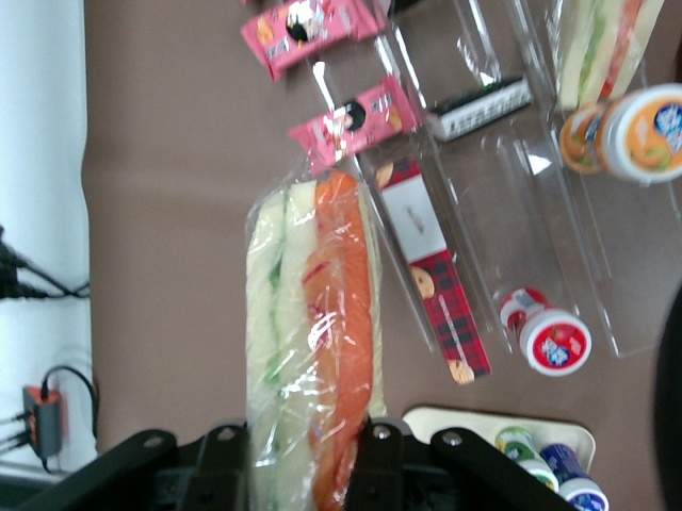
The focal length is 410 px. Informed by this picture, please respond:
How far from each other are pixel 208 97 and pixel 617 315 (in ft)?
1.86

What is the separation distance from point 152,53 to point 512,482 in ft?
1.78

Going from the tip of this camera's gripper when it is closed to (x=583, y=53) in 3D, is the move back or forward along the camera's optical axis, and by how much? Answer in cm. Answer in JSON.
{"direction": "forward", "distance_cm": 12.0}

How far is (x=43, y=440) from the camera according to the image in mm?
605

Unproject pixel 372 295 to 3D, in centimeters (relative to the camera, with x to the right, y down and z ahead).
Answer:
(0.8, 1.2, 12.3)

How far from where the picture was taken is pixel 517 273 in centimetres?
50.5

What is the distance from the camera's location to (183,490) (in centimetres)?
8.4

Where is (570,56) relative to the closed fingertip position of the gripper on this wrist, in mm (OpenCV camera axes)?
(164, -190, 124)

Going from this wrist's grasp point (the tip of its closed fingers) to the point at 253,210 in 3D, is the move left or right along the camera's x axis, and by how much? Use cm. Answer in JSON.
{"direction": "left", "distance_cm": 10.5}

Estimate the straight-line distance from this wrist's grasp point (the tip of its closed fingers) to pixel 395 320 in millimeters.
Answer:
388

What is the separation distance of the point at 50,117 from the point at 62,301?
0.802ft

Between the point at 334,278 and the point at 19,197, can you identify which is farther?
the point at 19,197

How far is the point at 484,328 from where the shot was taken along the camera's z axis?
20.78 inches

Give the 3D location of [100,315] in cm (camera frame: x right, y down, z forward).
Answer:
(-34.0, 8.3, 56.6)

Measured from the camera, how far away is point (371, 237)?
14.1 cm

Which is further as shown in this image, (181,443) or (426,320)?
(181,443)

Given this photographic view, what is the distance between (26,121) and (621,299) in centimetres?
76.8

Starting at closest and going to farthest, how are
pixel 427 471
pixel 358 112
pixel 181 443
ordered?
pixel 427 471 < pixel 358 112 < pixel 181 443

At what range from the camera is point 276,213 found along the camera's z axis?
144 mm

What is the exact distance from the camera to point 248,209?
0.51 metres

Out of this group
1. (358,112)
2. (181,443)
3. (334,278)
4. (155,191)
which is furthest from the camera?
(181,443)

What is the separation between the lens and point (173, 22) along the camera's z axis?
461 mm

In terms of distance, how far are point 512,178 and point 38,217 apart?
0.60 m

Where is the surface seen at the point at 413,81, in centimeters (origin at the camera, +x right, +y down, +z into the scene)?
(7.6, -19.6, 45.7)

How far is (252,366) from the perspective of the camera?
0.12 meters

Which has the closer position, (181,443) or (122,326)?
(122,326)

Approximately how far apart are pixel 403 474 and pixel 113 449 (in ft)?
0.24
